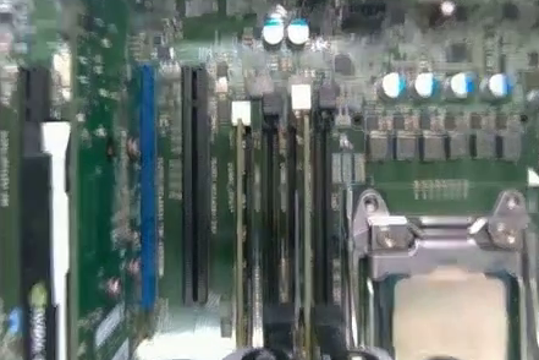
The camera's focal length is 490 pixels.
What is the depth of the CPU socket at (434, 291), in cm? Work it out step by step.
Physical span ~ 7.6 cm
Edge pixels: (343, 291), (538, 292)
Span in the image = sqrt((538 - 343)**2 + (292 - 291)**2) = 195 px
Distance = focal length * physical span / span in the image = 490 * 7.6 / 195 = 19.1 cm
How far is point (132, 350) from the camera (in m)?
0.166
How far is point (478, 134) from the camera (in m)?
0.187
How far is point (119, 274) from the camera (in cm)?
14.8
